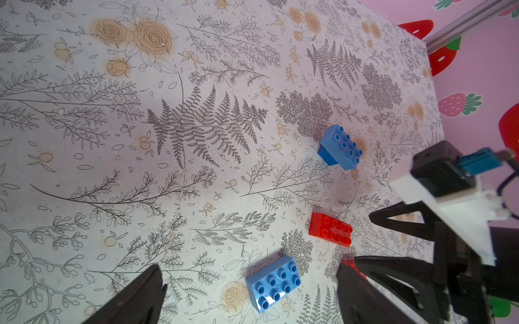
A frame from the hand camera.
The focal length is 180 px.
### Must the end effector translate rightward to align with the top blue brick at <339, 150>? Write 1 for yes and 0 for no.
1

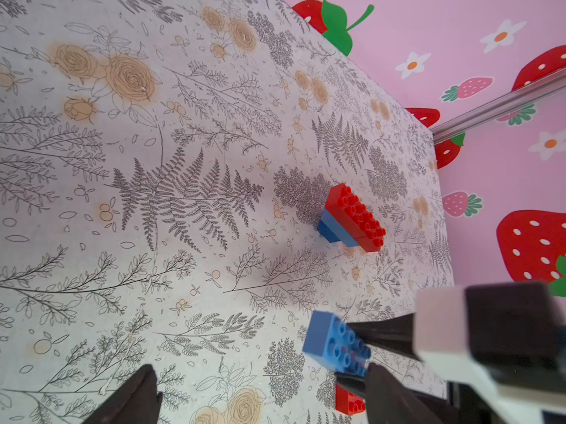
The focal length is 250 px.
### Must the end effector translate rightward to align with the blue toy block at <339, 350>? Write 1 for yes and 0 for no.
1

